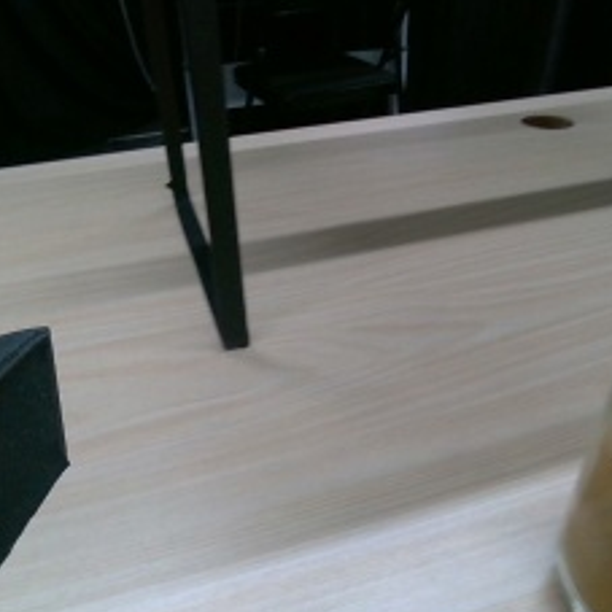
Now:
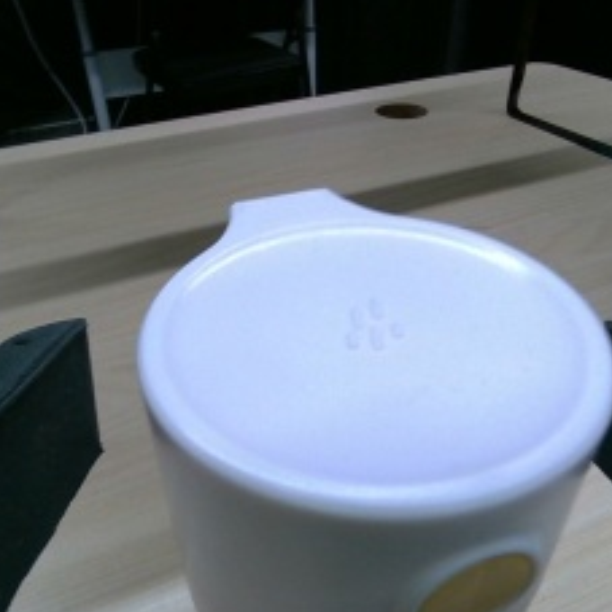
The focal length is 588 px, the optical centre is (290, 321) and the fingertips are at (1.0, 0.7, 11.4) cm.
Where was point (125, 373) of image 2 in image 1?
[363, 332]
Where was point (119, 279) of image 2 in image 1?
[329, 256]
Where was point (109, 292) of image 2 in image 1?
[323, 267]
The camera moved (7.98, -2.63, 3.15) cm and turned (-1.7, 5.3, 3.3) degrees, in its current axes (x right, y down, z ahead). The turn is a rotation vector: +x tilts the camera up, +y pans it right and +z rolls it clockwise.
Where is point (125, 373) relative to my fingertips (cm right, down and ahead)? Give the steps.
Same point in image 1: (363, 332)
Lens distortion: small
Without the rotation = (363, 332) rotated by (1.7, -5.3, -3.3) degrees = (308, 312)
Disparity in x = 308 - 125 = 183 px
Pixels from centre = 308 - 290 = 18 px
Depth = (focal length * move right - pixels from centre * move ahead) / disparity = (588 * 7.98 - 18 * 3.15) / 183 = (4692.24 - 56.7) / 183 = 4635.54 / 183 = 25.3 cm
Right of the camera = (x - centre x) * depth / focal length = (125 - 290) * 25.3 / 588 = -7.1 cm
Down from the camera = (y - centre y) * depth / focal length = (373 - 321) * 25.3 / 588 = 2.2 cm
Offset = (right, down, depth) - fingertips = (-7.1, 2.2, 25.3) - (1.0, 0.7, 11.4) = (-8.1, 1.5, 13.9) cm
If I closed now, would that point be between the fingertips? no
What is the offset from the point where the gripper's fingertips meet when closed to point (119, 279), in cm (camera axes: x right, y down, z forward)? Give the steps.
Same point in image 1: (329, 256)
Lens distortion: small
Without the rotation = (329, 256) rotated by (1.7, -5.3, -3.3) degrees = (270, 238)
Disparity in x = 270 - 119 = 151 px
Pixels from centre = 270 - 290 = -20 px
Depth = (focal length * move right - pixels from centre * move ahead) / disparity = (588 * 7.98 - (-20) * 3.15) / 151 = (4692.24 - (-63)) / 151 = 4755.24 / 151 = 31.5 cm
Right of the camera = (x - centre x) * depth / focal length = (119 - 290) * 31.5 / 588 = -9.2 cm
Down from the camera = (y - centre y) * depth / focal length = (279 - 321) * 31.5 / 588 = -2.2 cm
Offset = (right, down, depth) - fingertips = (-9.2, -2.2, 31.5) - (1.0, 0.7, 11.4) = (-10.2, -2.9, 20.1) cm
If I closed now, would that point be between the fingertips? no
